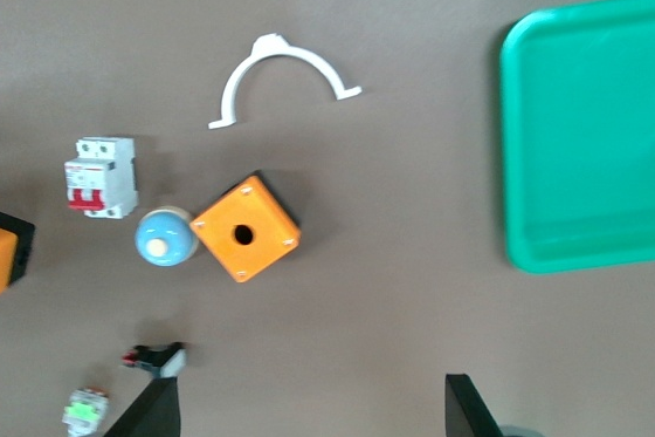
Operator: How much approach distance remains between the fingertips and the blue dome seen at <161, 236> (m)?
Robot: About 0.302 m
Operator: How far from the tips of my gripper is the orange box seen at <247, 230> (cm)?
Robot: About 29.9 cm
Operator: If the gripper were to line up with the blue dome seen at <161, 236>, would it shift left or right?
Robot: Left
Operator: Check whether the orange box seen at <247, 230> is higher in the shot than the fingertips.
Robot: Yes
